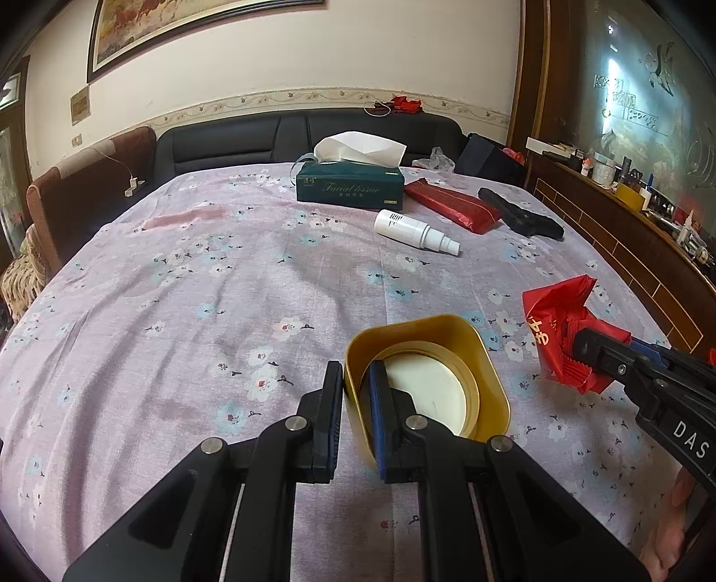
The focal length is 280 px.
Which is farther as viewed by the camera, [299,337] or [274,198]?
[274,198]

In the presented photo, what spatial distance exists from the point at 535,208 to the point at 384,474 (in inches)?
23.21

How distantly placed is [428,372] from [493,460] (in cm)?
6.7

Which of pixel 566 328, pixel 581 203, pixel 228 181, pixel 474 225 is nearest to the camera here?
pixel 566 328

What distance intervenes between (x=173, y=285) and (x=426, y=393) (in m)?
0.242

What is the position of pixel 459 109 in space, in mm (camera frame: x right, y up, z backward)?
(630, 1143, -1301)

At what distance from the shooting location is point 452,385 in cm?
12.0

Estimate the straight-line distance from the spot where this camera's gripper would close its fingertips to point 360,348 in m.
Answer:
0.021

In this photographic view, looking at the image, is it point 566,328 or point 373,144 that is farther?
point 373,144

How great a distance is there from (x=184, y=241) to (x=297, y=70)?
152.2 centimetres

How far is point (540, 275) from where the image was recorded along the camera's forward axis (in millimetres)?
275

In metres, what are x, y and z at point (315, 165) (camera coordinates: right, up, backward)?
(-0.058, 0.189, -0.358)

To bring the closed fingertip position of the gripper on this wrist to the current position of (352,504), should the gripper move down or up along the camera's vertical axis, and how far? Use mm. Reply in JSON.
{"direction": "down", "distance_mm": 68}

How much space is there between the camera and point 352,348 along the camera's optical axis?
11.1 cm

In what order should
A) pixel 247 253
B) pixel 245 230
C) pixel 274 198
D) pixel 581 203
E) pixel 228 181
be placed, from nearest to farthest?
pixel 247 253 → pixel 245 230 → pixel 274 198 → pixel 228 181 → pixel 581 203

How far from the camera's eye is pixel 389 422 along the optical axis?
8.0 cm

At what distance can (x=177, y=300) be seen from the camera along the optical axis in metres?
0.211

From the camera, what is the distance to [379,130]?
3.994ft

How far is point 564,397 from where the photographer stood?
0.505 feet

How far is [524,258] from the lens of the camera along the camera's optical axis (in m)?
0.301

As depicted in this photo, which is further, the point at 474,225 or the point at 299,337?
the point at 474,225

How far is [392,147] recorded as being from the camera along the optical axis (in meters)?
0.338

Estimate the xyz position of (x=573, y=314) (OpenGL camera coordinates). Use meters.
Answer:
(0.119, -0.009, -0.117)

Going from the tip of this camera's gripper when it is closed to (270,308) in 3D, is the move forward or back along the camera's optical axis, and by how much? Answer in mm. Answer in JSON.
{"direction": "forward", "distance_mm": 81}

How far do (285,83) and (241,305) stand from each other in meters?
1.635

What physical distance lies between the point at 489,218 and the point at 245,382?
370 mm

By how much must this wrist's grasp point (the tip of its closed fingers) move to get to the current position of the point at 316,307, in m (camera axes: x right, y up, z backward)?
(-0.031, 0.027, -0.084)
